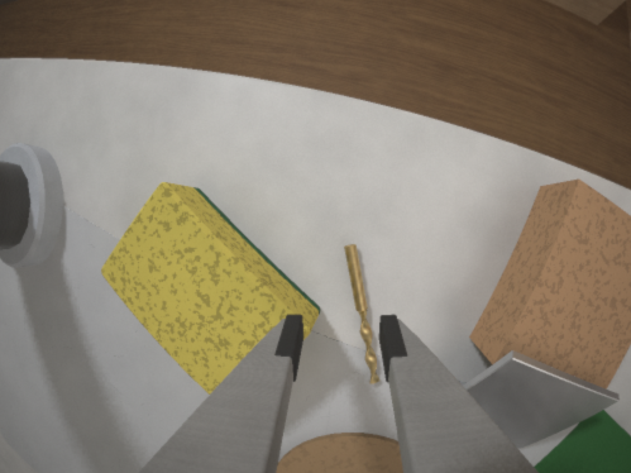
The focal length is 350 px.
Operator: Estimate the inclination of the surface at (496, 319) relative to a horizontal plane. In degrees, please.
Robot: 90°
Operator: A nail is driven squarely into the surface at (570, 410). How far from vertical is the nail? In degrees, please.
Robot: 38°
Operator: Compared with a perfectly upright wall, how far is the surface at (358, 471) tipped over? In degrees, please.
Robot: 90°
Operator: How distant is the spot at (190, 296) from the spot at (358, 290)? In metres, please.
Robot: 0.08 m
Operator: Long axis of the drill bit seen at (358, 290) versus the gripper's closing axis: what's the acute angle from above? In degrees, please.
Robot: 79°
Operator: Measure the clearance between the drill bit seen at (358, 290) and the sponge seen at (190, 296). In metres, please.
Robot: 0.02 m
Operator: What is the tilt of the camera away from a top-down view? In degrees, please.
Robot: 9°
